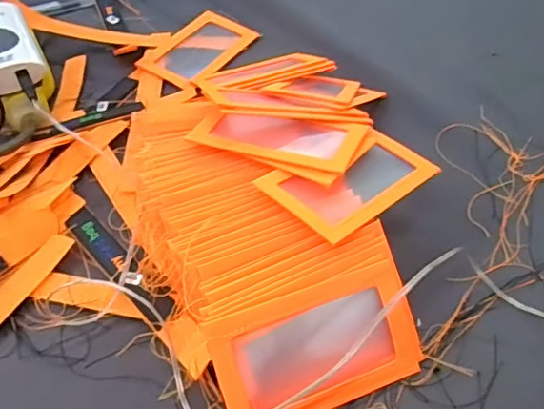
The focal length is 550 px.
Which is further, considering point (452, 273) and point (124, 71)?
point (124, 71)

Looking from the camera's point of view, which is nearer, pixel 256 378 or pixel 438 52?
pixel 256 378

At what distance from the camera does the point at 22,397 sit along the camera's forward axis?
295 millimetres

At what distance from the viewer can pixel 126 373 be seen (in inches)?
11.94

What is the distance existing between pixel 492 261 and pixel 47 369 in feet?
0.893

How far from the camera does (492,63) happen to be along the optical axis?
0.481 m

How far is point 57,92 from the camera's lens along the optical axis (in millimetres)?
479

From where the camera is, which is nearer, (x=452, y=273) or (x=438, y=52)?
(x=452, y=273)

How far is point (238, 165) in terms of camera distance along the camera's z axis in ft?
1.095

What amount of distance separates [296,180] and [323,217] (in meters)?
0.030

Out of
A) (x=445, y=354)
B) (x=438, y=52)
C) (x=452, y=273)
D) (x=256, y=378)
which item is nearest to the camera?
(x=256, y=378)

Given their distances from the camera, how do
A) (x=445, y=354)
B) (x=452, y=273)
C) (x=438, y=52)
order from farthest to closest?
(x=438, y=52)
(x=452, y=273)
(x=445, y=354)

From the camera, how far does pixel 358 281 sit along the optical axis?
0.941 ft

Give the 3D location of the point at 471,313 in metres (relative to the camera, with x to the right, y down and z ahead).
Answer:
(0.117, 0.064, 0.315)

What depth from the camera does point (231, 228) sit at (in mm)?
301

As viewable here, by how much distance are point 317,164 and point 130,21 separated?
0.327 m

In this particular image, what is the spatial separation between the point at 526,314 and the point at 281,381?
15.1cm

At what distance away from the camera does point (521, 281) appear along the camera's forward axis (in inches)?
12.95

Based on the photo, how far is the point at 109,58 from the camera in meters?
0.513

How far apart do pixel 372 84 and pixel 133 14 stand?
0.851 ft

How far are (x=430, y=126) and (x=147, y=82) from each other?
0.799 feet

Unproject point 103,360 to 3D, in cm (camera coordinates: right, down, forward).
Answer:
(-9.5, 8.9, 30.9)

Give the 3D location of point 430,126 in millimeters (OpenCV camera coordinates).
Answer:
(125, -62, 429)
